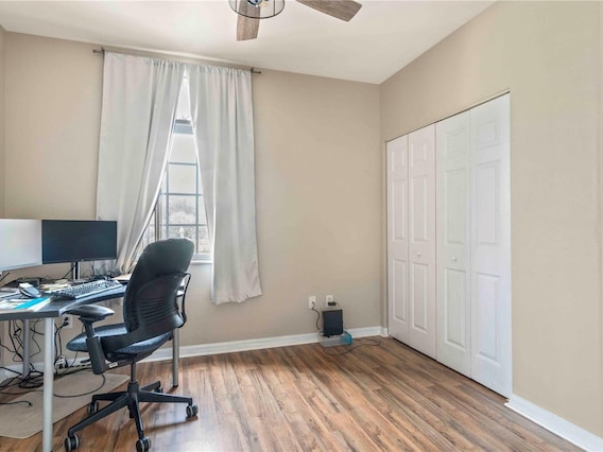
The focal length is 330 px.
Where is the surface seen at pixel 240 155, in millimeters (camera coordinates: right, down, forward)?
(-593, -687, 3240)

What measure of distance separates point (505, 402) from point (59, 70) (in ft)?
14.1

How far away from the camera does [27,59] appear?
9.07 feet

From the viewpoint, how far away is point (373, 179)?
12.3 feet

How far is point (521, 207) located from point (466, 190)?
19.9 inches

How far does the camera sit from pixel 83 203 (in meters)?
2.89

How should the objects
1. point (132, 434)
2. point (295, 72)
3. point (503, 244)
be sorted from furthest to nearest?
point (295, 72), point (503, 244), point (132, 434)

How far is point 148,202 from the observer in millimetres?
2964

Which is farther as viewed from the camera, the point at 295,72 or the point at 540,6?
the point at 295,72

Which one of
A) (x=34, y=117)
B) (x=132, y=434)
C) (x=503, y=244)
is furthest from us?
(x=34, y=117)

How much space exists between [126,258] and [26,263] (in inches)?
27.1

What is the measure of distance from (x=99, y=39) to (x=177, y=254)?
2.20 m

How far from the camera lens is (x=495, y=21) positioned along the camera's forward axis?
236cm

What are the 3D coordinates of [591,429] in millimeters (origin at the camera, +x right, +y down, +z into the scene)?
(1562, 1093, 1782)

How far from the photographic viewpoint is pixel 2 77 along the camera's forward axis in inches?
105

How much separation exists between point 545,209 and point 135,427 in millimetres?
2828

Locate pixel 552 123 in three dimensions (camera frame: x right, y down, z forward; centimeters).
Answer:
(150, -61, 198)

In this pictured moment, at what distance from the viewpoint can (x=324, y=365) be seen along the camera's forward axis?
2.92m

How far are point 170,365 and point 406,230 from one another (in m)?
2.55

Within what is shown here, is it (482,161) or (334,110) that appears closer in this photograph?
(482,161)

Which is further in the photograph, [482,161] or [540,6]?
[482,161]

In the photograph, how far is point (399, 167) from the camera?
11.4 ft

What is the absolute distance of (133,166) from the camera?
295 centimetres
